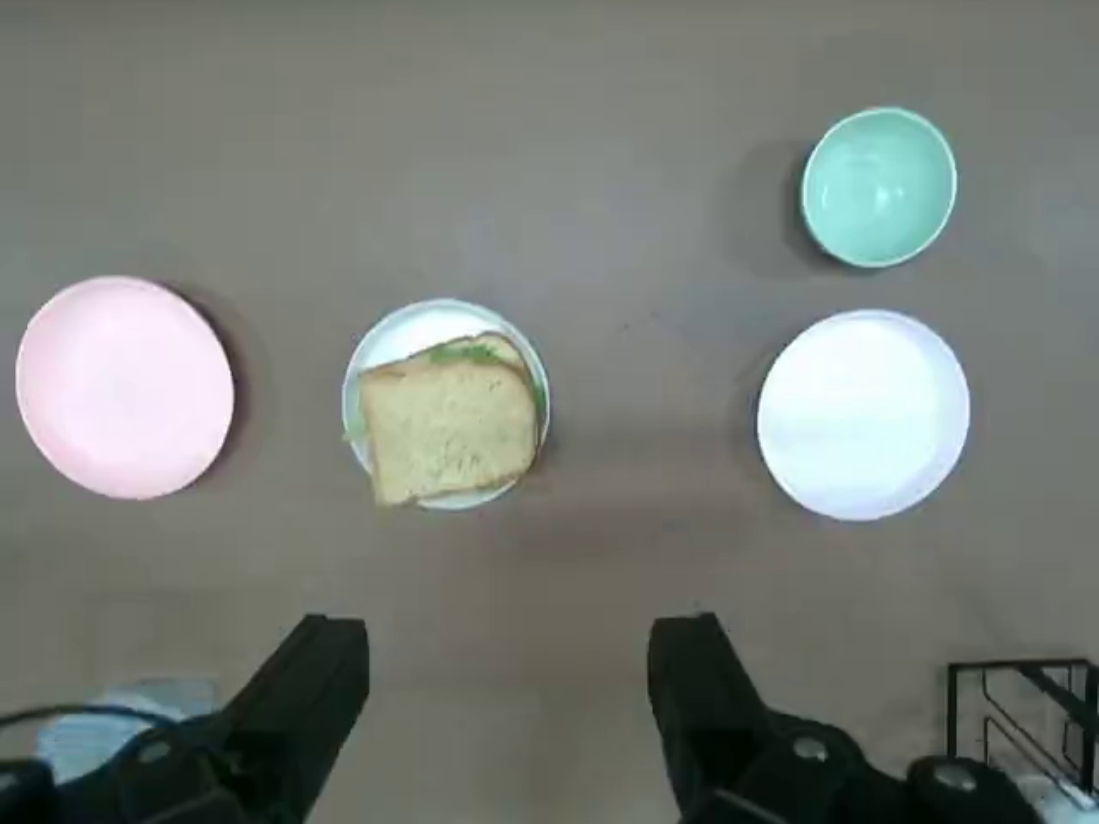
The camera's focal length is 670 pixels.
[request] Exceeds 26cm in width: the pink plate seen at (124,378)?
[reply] No.
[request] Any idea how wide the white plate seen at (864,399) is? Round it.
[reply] 19cm.
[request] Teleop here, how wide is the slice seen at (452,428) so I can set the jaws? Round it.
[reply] 14cm.
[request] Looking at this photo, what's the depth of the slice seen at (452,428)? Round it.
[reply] 57cm.
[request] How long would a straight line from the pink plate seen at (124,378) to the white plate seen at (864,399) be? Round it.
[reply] 68cm.
